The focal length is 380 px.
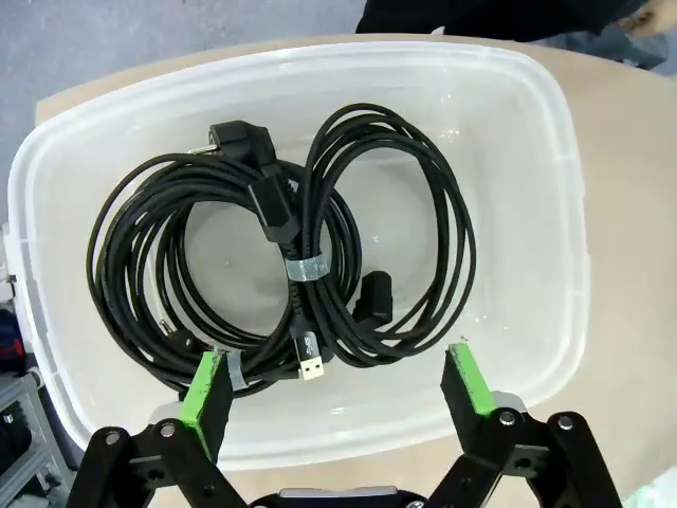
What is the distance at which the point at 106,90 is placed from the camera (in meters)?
0.265

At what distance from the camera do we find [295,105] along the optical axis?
8.80 inches

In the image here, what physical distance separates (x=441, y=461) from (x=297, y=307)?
0.806 ft

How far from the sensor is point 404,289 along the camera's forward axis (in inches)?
11.85

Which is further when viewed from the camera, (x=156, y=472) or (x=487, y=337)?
(x=487, y=337)

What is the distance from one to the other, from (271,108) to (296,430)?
194 mm

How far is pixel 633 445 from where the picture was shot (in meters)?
0.366

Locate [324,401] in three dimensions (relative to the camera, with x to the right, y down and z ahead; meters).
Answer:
(-0.012, 0.120, 0.313)

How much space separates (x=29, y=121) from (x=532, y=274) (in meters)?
1.665

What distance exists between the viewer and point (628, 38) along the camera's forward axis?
763 mm

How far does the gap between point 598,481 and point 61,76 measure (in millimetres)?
1675

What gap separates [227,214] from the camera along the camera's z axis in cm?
28.1

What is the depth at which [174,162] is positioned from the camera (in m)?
0.203

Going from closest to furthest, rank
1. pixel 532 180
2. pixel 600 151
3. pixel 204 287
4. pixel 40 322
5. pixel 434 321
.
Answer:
pixel 40 322
pixel 532 180
pixel 434 321
pixel 204 287
pixel 600 151

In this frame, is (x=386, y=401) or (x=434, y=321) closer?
(x=434, y=321)

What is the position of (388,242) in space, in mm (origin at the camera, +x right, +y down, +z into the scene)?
(39, -14, 295)

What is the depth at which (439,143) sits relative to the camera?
0.930 feet

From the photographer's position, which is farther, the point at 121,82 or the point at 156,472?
the point at 121,82

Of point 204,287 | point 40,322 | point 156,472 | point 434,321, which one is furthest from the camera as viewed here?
point 204,287

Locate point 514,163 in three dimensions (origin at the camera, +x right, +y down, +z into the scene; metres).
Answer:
(0.117, -0.064, 0.230)

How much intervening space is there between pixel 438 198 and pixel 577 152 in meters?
0.101

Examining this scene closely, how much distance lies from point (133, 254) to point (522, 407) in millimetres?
222

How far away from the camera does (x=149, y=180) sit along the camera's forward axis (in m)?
0.204
